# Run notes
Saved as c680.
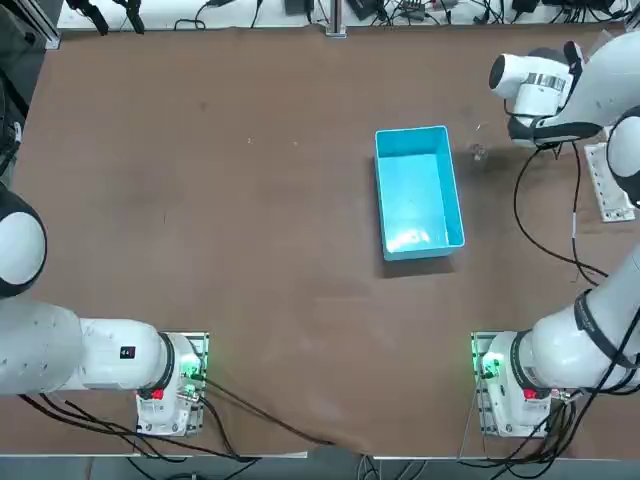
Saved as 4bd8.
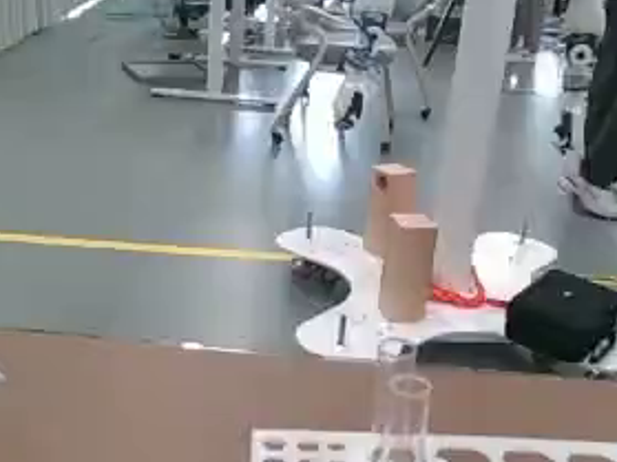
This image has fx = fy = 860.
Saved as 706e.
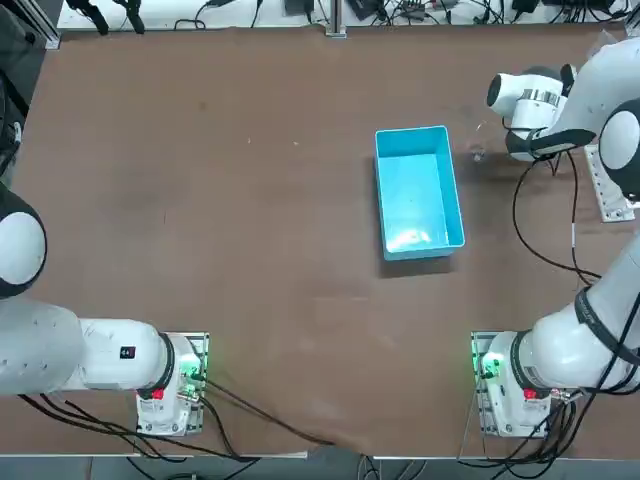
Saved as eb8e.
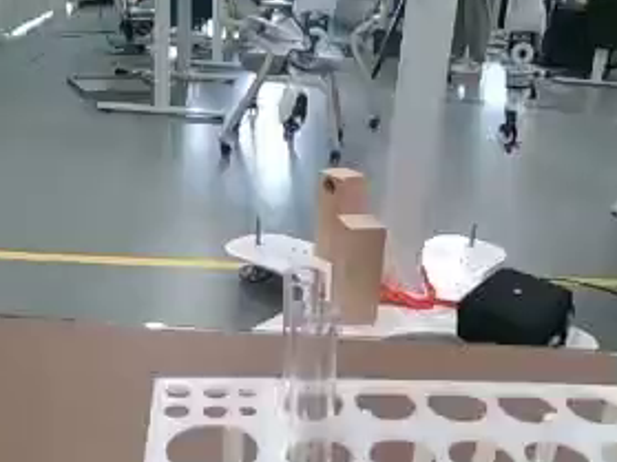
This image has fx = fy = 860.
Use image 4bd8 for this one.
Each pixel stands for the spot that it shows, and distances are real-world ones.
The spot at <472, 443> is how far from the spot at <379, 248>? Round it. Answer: About 7 feet apart.
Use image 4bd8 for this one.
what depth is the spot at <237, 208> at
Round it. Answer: Roughly 10 feet.
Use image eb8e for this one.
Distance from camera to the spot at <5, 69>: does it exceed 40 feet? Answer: no
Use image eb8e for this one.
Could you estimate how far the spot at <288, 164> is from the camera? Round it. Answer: 12 feet, roughly.
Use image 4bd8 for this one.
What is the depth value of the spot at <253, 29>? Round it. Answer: Maybe 20 feet.
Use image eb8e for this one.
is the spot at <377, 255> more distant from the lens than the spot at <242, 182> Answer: no
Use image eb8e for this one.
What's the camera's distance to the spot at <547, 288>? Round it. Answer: Roughly 7 feet from the viewpoint.
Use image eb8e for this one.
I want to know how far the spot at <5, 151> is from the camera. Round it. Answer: The camera is 12 feet from the spot at <5, 151>.
